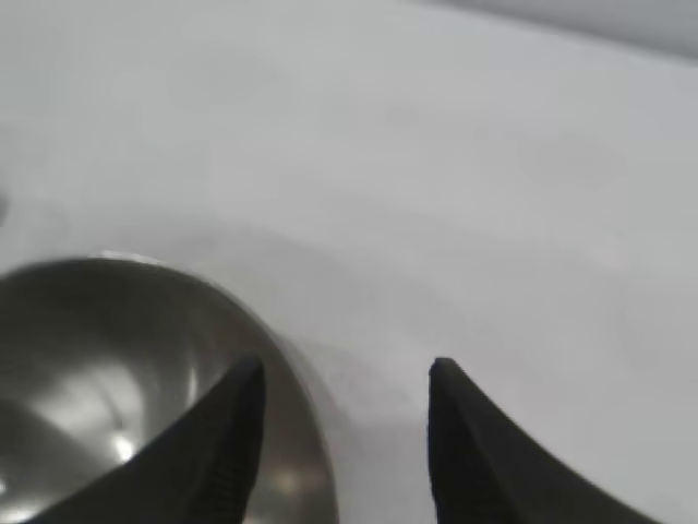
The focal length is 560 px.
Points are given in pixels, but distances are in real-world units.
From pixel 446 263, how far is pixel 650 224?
0.12 m

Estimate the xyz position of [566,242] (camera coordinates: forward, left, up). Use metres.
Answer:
(0.321, -0.122, 0.004)

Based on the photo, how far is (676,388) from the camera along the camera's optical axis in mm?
283

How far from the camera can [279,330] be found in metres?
0.32

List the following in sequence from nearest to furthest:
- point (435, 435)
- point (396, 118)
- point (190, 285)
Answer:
point (435, 435) → point (190, 285) → point (396, 118)

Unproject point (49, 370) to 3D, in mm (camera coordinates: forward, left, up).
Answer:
(291, 156, -62)

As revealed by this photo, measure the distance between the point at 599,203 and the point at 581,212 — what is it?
1.2 cm

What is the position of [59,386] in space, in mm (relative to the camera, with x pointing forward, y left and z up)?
(291, 151, -71)

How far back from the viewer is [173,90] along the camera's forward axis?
40.6 cm

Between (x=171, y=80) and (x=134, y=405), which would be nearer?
(x=134, y=405)

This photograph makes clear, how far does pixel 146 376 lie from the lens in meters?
0.29

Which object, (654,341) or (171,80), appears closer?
(654,341)

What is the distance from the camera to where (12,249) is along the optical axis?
1.191 ft

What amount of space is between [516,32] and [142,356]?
12.76 inches

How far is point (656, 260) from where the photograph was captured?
31.1 cm

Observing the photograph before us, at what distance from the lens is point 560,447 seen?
0.910 feet

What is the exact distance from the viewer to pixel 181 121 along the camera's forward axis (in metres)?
0.39

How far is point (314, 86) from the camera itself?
393 millimetres

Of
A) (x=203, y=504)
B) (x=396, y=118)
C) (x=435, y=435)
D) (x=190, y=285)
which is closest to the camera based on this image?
(x=203, y=504)

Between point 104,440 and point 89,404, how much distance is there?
0.02m

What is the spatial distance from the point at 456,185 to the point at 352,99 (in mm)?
98

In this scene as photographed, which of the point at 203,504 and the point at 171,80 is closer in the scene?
the point at 203,504
